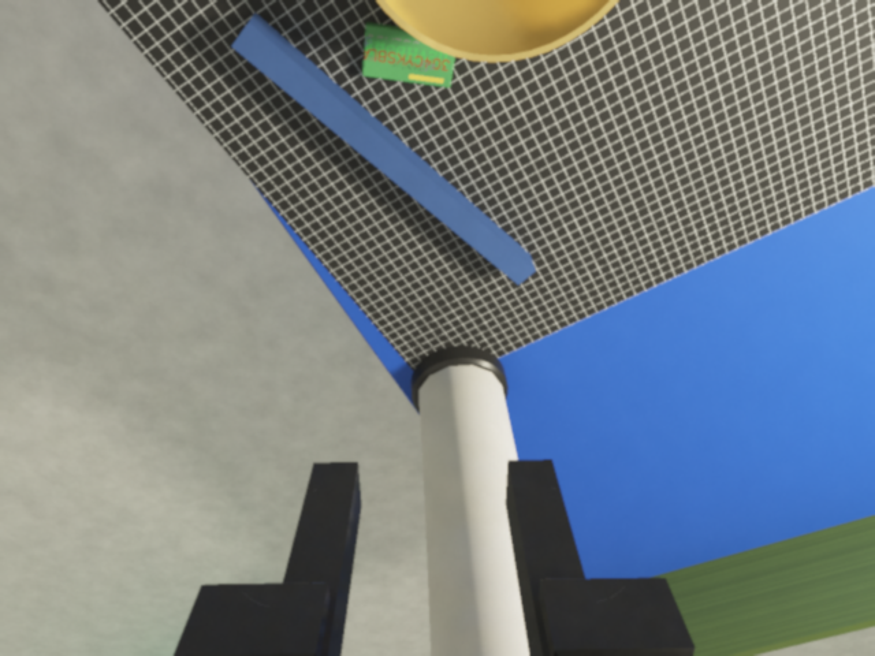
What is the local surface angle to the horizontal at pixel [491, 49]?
71 deg

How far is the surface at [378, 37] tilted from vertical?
90 deg

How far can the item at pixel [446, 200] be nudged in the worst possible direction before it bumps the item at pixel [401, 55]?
1.7 cm

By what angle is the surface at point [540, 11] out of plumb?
33 deg

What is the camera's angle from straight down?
40 deg

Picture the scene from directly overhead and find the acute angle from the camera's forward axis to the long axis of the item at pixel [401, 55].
76 deg

